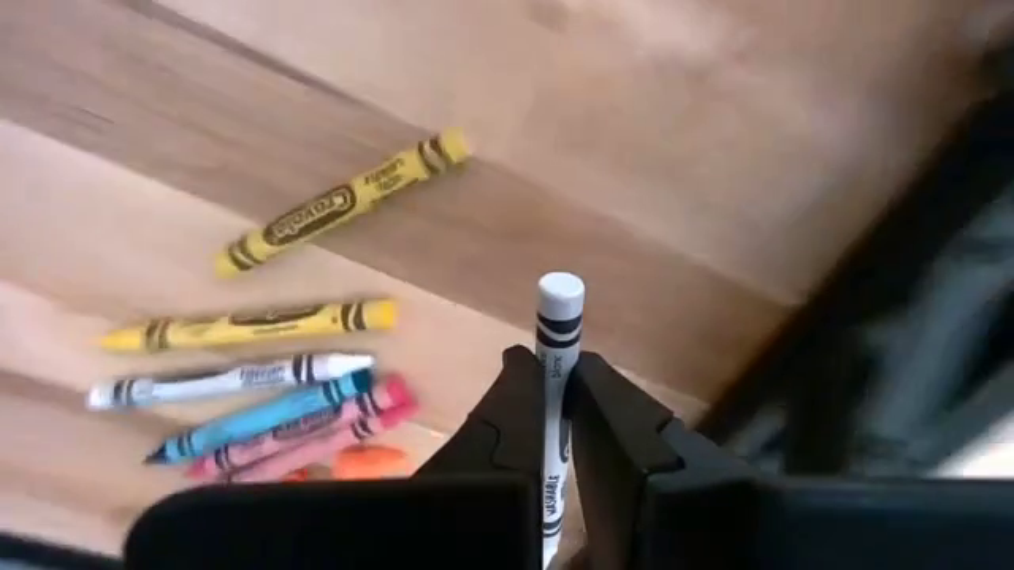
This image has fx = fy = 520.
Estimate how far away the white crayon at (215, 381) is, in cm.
17.8
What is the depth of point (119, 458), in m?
0.190
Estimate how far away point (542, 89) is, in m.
0.126
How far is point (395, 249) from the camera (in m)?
0.148
